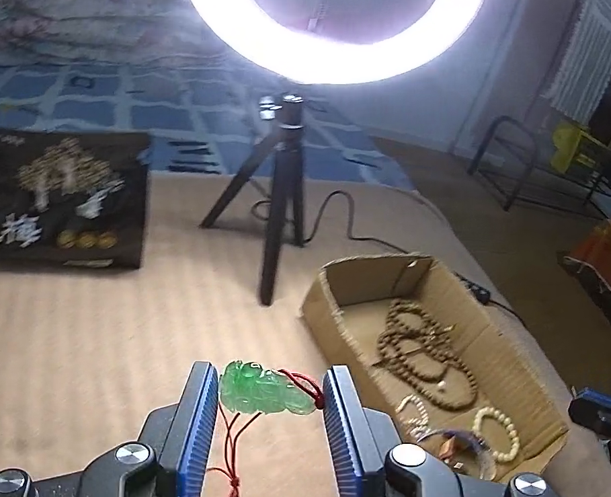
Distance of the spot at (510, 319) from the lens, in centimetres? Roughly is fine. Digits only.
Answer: 54
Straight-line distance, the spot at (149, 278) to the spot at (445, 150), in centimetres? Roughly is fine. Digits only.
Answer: 215
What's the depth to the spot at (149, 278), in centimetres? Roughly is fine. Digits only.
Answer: 40
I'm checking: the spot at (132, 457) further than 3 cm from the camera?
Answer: Yep
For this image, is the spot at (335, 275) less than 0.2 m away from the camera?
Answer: Nope
